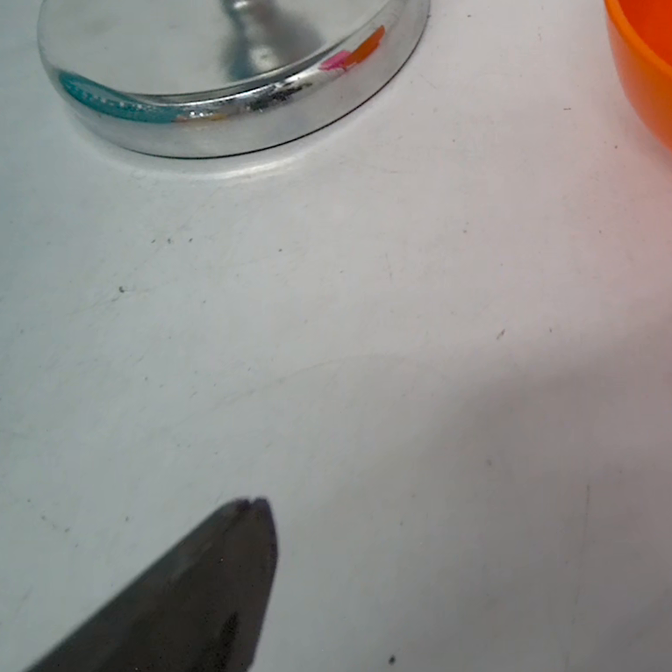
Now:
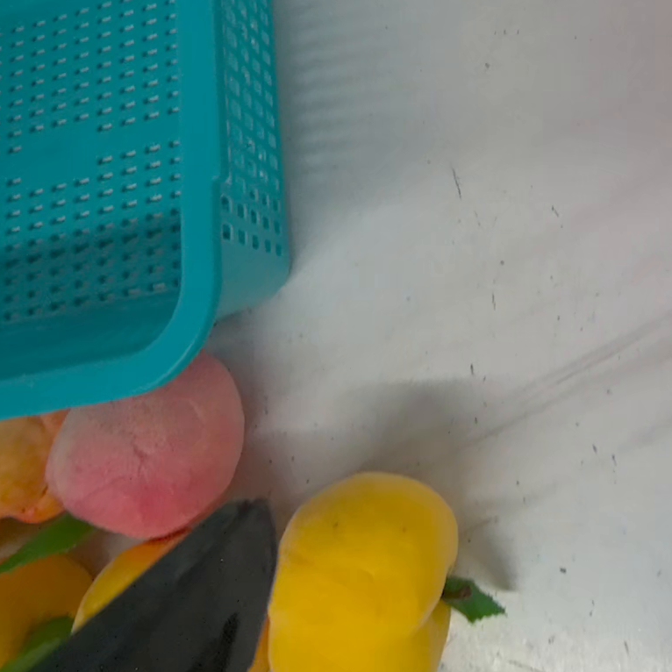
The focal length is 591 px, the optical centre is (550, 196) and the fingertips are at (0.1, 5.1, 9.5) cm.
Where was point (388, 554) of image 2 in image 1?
out of view
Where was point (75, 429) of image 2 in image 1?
out of view
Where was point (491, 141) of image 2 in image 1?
[78, 427]
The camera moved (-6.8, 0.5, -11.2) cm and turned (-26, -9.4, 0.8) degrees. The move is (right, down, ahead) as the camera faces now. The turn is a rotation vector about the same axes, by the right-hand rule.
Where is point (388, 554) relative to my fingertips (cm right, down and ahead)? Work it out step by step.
Same point in image 1: out of view, so can't triangulate
Estimated depth ≈ 21.7 cm
Right of the camera ≈ -6.0 cm
Down from the camera ≈ 12.3 cm
Offset = (right, down, depth) - fingertips = (-6.0, 12.3, 21.7) - (0.1, 5.1, 9.5) = (-6.1, 7.2, 12.2) cm
Is that point where the fingertips would close? no
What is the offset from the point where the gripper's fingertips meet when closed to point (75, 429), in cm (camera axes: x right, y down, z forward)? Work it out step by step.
Same point in image 1: out of view, so can't triangulate
Estimated depth ≈ 23.4 cm
Right of the camera ≈ -18.8 cm
Down from the camera ≈ 8.6 cm
Offset = (right, down, depth) - fingertips = (-18.8, 8.6, 23.4) - (0.1, 5.1, 9.5) = (-18.9, 3.5, 13.9) cm
Is that point where the fingertips would close? no
